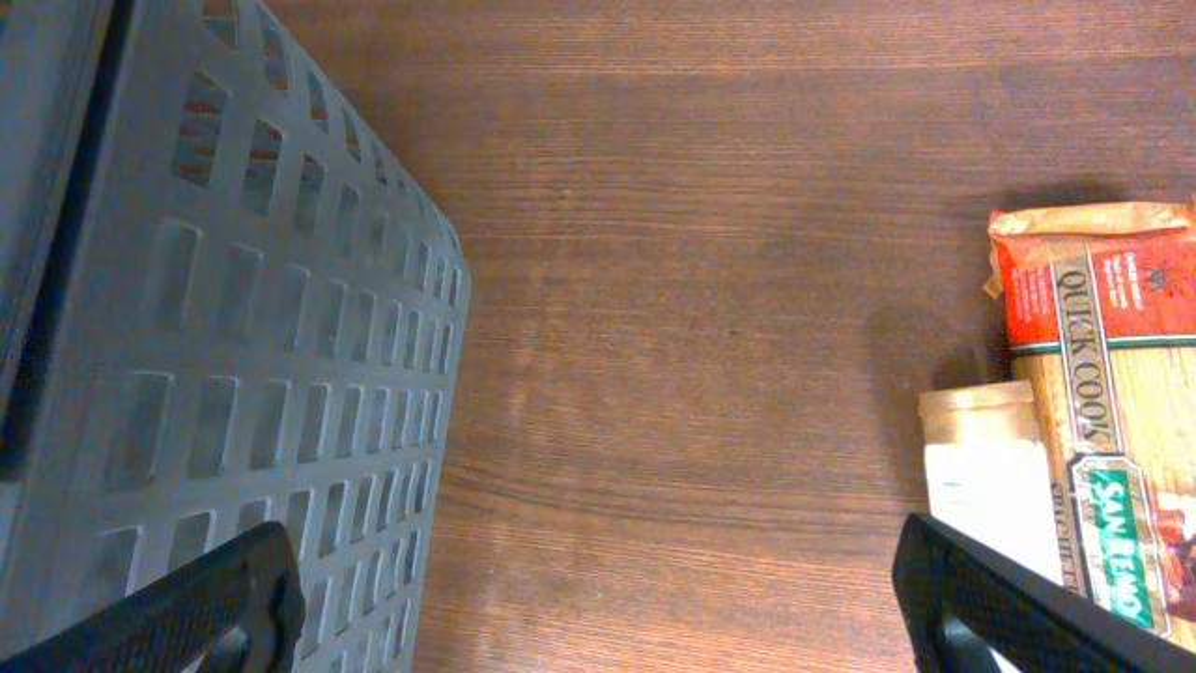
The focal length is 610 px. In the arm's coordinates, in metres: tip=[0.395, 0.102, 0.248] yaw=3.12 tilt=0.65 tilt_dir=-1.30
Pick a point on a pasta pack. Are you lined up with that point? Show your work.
Pasta pack: at (1094, 262)
Where the gripper would land if lowered straight down: (694, 468)
Offset right in the picture ~ 0.194 m
Offset up in the picture ~ 0.101 m
Picture right, in the arm's axes = (cos(yaw), sin(yaw)) = (cos(3.12), sin(3.12)) = (-1.000, 0.022)
Picture up, in the arm's axes = (-sin(yaw), cos(yaw)) = (-0.022, -1.000)
Move = offset right * picture right + offset up * picture up = 0.194 * (-1.000, 0.022) + 0.101 * (-0.022, -1.000) = (-0.196, -0.097) m
Goal = tip + move = (0.395, 0.102) + (-0.196, -0.097) = (0.199, 0.005) m
Distance to move = sqrt((-0.196)**2 + (-0.097)**2) = 0.219 m
Lined up (within 0.02 m)? 0.219 >= 0.02, so no
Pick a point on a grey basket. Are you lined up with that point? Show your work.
Grey basket: at (247, 372)
Where the gripper would land if lowered straight down: (694, 468)
Offset right in the picture ~ -0.116 m
Offset up in the picture ~ 0.035 m
Picture right, in the arm's axes = (cos(yaw), sin(yaw)) = (cos(3.12), sin(3.12)) = (-1.000, 0.022)
Picture up, in the arm's axes = (-sin(yaw), cos(yaw)) = (-0.022, -1.000)
Move = offset right * picture right + offset up * picture up = -0.116 * (-1.000, 0.022) + 0.035 * (-0.022, -1.000) = (0.115, -0.038) m
Goal = tip + move = (0.395, 0.102) + (0.115, -0.038) = (0.510, 0.064) m
Distance to move = sqrt(0.115**2 + (-0.038)**2) = 0.121 m
Lined up (within 0.02 m)? 0.121 >= 0.02, so no
